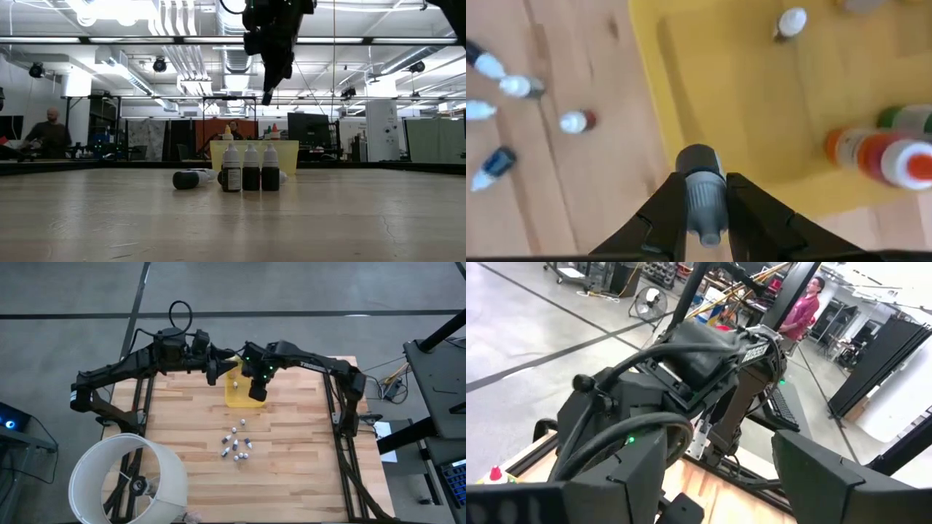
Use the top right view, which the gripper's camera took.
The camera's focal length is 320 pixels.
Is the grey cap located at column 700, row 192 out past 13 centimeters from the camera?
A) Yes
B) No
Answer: B)
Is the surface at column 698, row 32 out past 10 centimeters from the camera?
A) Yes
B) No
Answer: A)
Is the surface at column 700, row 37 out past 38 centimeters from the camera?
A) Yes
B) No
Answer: B)
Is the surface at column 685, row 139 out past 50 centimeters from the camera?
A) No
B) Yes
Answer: A)
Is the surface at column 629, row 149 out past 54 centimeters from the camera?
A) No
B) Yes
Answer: A)
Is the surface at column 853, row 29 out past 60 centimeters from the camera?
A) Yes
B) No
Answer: B)
